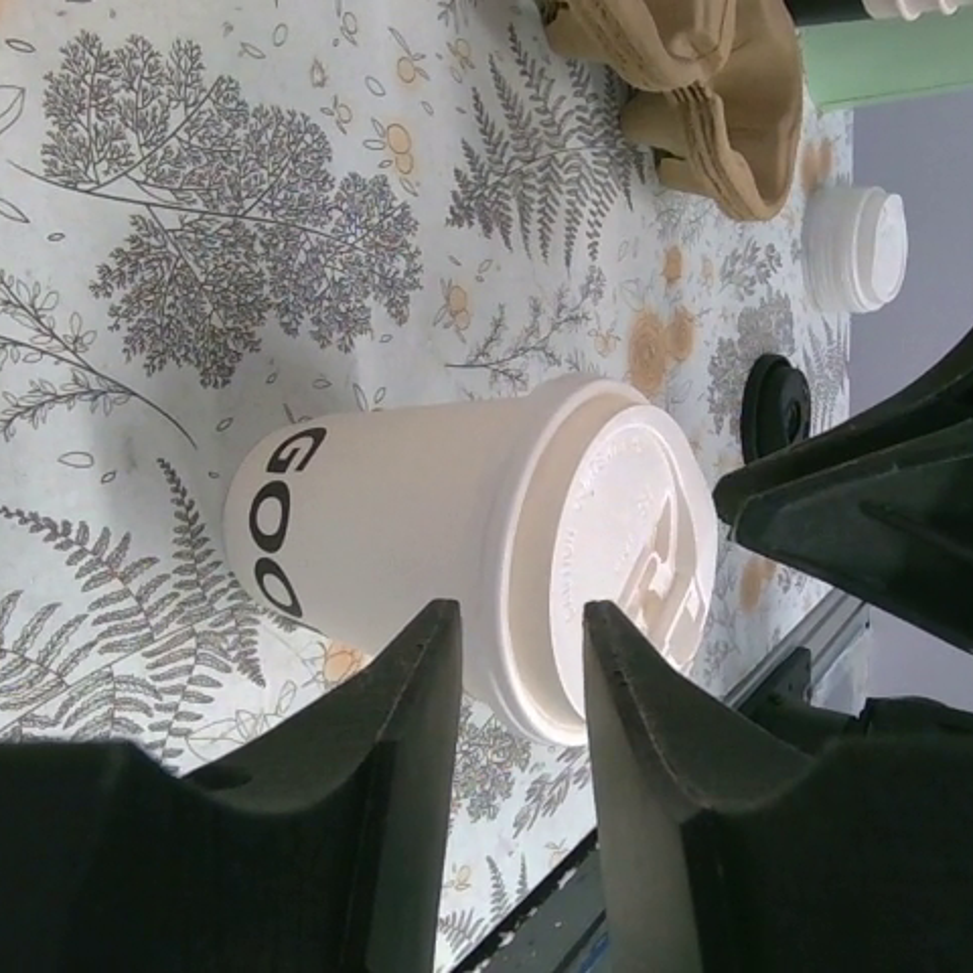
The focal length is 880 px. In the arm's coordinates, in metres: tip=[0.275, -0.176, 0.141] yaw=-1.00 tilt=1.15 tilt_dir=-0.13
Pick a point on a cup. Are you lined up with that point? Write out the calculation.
Cup: pixel (511, 505)
Where the gripper would land if lowered straight down: (107, 538)
Offset right in the picture ≈ 0.024 m
Offset up in the picture ≈ 0.013 m
Picture right, in the arm's axes = (cos(yaw), sin(yaw)) = (cos(-1.00), sin(-1.00)) = (0.540, -0.841)
Picture up, in the arm's axes = (-sin(yaw), cos(yaw)) = (0.841, 0.540)
Move = offset right × picture right + offset up × picture up = 0.024 × (0.540, -0.841) + 0.013 × (0.841, 0.540) = (0.024, -0.013) m
New position = tip + move = (0.275, -0.176) + (0.024, -0.013) = (0.299, -0.189) m
Length of the move = √(0.024² + (-0.013)²) = 0.027 m
Lined up (within 0.02 m)? 0.027 ≥ 0.02, so no
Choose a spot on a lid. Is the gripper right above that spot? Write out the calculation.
Lid: pixel (637, 526)
Where the gripper would land if lowered straight down: (107, 538)
Offset right in the picture ≈ 0.068 m
Offset up in the picture ≈ 0.005 m
Picture right, in the arm's axes = (cos(yaw), sin(yaw)) = (cos(-1.00), sin(-1.00)) = (0.540, -0.841)
Picture up, in the arm's axes = (-sin(yaw), cos(yaw)) = (0.841, 0.540)
Move = offset right × picture right + offset up × picture up = 0.068 × (0.540, -0.841) + 0.005 × (0.841, 0.540) = (0.041, -0.054) m
New position = tip + move = (0.275, -0.176) + (0.041, -0.054) = (0.316, -0.230) m
Length of the move = √(0.041² + (-0.054)²) = 0.068 m
Lined up (within 0.02 m)? 0.068 ≥ 0.02, so no
